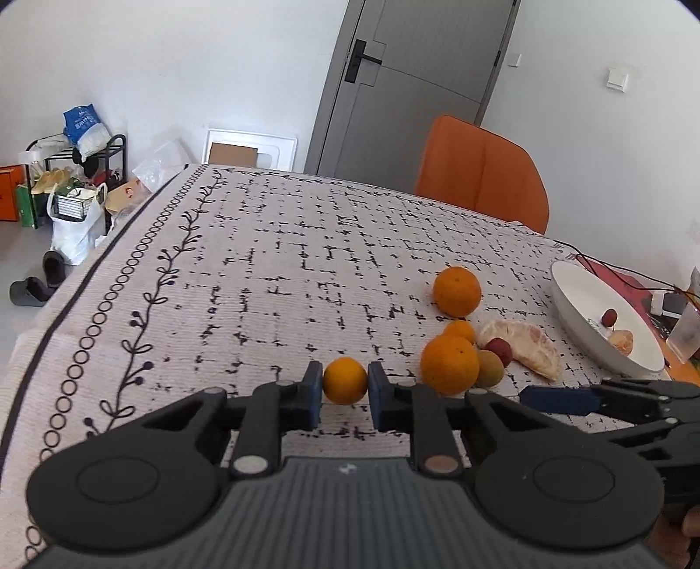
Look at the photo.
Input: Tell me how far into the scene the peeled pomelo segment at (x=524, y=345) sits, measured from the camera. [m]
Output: 0.240
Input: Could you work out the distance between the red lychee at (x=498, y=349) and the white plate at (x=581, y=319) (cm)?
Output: 13.1
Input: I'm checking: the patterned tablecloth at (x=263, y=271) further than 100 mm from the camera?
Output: yes
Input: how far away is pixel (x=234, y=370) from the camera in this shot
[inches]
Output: 6.7
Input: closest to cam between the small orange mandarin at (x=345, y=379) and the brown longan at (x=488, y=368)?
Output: small orange mandarin
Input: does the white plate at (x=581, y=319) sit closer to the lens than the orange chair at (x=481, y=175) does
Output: yes
